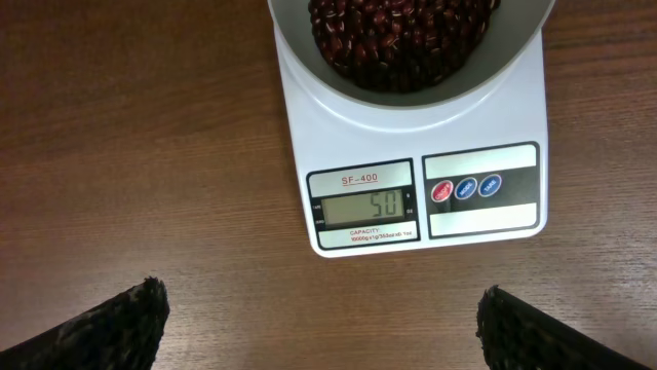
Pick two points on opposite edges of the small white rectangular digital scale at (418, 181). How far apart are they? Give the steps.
Real size ≈ 15.2 cm
Opposite edges: (293, 143), (547, 126)
Size in the image = √((547 − 293)² + (143 − 126)²) = 255 px
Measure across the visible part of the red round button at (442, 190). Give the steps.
Real size ≈ 1.6 cm
Opposite edges: (433, 200), (451, 182)
Size in the image = √((451 − 433)² + (200 − 182)²) = 25 px
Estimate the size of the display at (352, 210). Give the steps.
Real size ≈ 5.2 cm
Opposite edges: (324, 214), (402, 203)
Size in the image = √((402 − 324)² + (214 − 203)²) = 79 px
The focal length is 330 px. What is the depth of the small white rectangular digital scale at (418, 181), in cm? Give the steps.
Distance from the camera = focal length × real size / size in the image = 330 × 15.2 / 255 = 19.7 cm
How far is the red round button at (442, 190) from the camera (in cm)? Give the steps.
Distance from the camera = focal length × real size / size in the image = 330 × 1.6 / 25 = 21.1 cm
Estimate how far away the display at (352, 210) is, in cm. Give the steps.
Distance from the camera = focal length × real size / size in the image = 330 × 5.2 / 79 = 21.7 cm
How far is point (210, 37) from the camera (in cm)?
23.6
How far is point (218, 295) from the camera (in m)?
0.26
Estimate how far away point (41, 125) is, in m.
0.26
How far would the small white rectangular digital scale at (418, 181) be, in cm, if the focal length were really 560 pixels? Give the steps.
Distance from the camera = focal length × real size / size in the image = 560 × 15.2 / 255 = 33.4 cm
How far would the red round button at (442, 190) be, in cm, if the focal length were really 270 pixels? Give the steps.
Distance from the camera = focal length × real size / size in the image = 270 × 1.6 / 25 = 17.3 cm
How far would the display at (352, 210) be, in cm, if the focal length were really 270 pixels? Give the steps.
Distance from the camera = focal length × real size / size in the image = 270 × 5.2 / 79 = 17.8 cm
